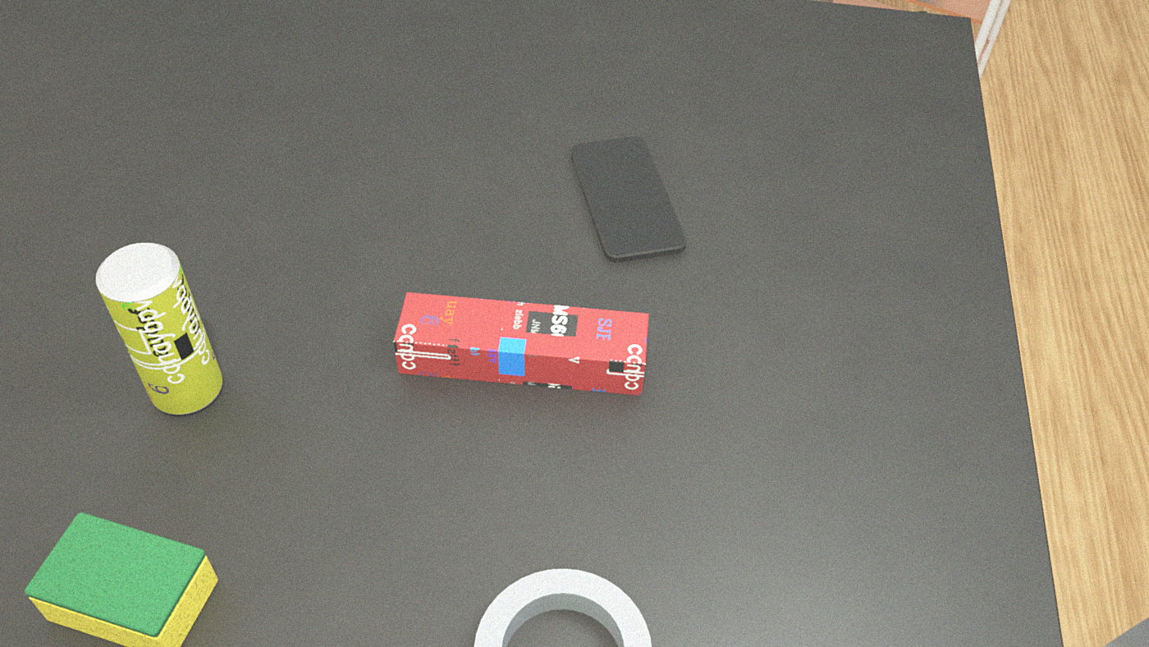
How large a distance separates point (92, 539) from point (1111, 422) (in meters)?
1.44

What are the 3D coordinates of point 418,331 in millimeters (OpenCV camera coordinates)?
(-116, 6, 792)

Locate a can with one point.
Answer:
[160,327]

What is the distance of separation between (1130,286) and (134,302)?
1625 mm

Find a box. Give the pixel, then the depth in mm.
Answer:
(522,343), 787 mm

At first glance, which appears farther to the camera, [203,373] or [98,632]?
[203,373]

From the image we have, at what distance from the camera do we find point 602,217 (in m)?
0.92

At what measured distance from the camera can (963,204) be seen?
0.95m

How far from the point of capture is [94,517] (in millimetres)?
683

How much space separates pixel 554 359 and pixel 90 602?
343 mm

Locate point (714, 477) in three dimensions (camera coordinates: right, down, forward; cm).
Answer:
(10.1, 11.1, 76.2)

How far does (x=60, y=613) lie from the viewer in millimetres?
659

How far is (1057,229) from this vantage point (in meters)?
1.85

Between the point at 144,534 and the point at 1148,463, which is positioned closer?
the point at 144,534

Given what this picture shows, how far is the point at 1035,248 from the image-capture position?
5.972 ft

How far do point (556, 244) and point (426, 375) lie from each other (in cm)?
17.5

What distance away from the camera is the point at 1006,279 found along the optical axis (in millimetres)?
895

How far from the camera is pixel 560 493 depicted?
0.75m

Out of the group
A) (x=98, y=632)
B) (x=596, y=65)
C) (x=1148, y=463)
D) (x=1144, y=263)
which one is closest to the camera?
(x=98, y=632)
